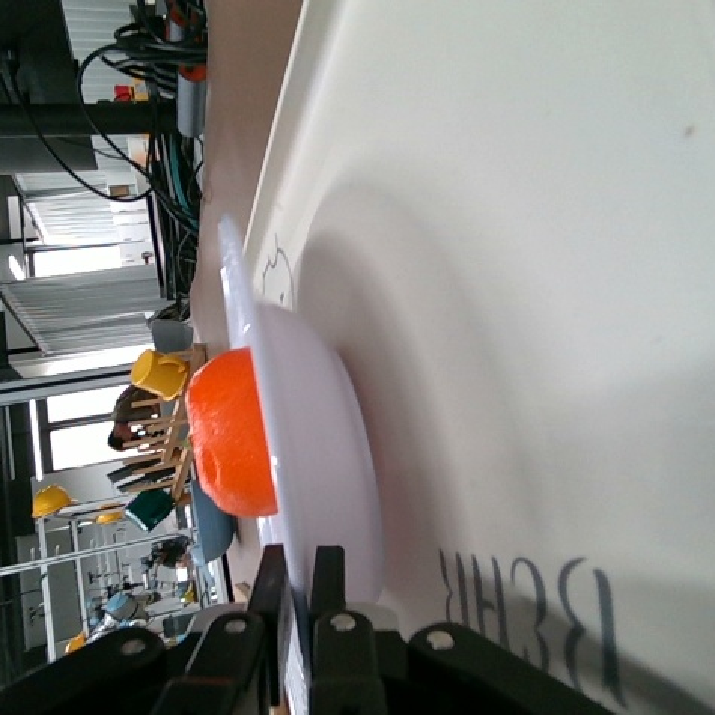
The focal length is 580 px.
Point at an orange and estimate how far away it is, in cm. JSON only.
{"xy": [228, 437], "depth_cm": 22.5}
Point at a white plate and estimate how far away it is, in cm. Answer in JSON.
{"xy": [322, 467], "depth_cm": 17.7}
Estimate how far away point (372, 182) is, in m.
0.19
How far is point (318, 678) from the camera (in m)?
0.09
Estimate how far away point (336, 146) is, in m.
0.21
